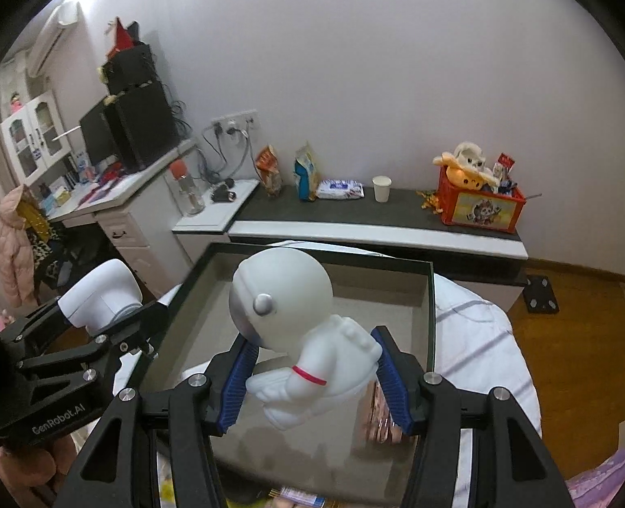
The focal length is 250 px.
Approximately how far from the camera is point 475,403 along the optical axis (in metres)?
0.059

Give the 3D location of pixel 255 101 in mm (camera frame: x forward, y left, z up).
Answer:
(918, 241, 658)

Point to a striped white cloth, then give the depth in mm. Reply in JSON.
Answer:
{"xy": [480, 348], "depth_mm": 215}

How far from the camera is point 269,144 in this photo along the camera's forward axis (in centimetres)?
105.6

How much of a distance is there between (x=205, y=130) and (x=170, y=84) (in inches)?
13.42

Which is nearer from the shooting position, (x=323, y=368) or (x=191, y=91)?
(x=323, y=368)

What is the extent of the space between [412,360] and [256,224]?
94.8 cm

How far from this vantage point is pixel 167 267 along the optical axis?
1.010m

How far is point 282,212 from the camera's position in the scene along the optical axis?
1016mm

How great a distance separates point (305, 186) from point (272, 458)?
945 mm

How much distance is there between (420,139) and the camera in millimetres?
873

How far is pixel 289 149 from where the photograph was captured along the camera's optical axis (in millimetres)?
1055

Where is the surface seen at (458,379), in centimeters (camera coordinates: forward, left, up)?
(19.9, -14.9, -12.5)

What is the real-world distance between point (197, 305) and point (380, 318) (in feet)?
0.750

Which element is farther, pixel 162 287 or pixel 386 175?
pixel 162 287

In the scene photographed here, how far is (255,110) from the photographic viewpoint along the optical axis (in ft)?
3.109

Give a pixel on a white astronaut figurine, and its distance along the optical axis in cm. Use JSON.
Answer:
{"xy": [301, 336], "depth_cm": 8.3}

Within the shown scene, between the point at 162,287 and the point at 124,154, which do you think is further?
the point at 162,287

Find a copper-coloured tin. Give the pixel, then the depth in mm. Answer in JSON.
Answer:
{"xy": [379, 413], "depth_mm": 162}

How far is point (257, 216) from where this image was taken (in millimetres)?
1020
